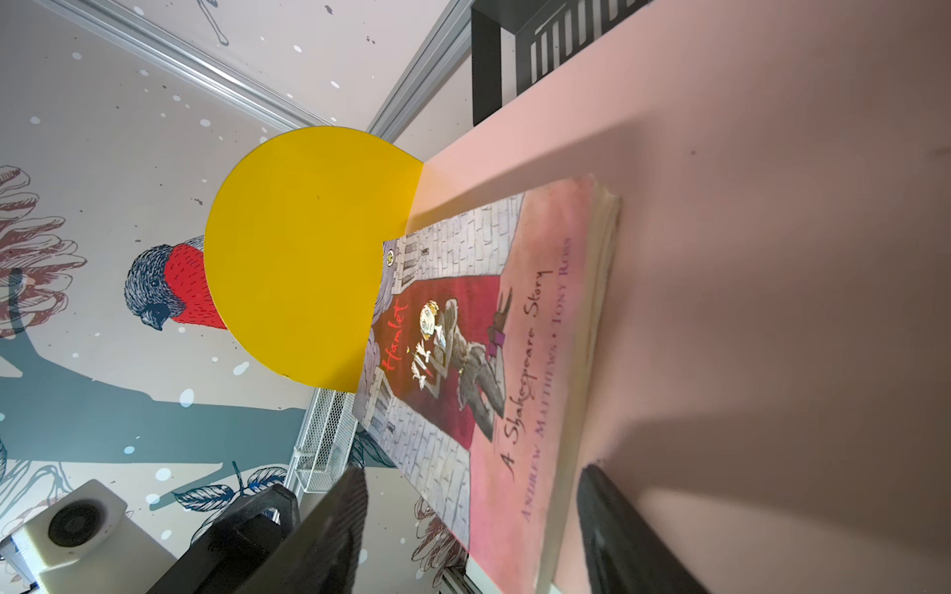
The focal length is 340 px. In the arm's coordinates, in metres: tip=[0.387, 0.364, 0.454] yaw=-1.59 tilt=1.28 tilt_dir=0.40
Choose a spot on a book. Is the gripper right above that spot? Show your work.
Book: pixel (487, 312)
Going straight down, the gripper lands at: (532, 488)
Error right in the image ≈ -0.010 m
Error up in the image ≈ 0.064 m
Image right, in the arm's axes = (cos(yaw), sin(yaw)) = (cos(-1.59), sin(-1.59)) = (-0.019, -1.000)
Image up, in the arm's axes = (-sin(yaw), cos(yaw)) = (1.000, -0.019)
Move = error right × image right + error up × image up = -0.010 × (-0.019, -1.000) + 0.064 × (1.000, -0.019) = (0.064, 0.009) m
Goal = tip + move = (0.387, 0.364) + (0.064, 0.009) = (0.451, 0.373) m
Length of the move = √(0.064² + 0.009²) = 0.065 m
Lined up (within 0.02 m)? 0.065 ≥ 0.02, so no
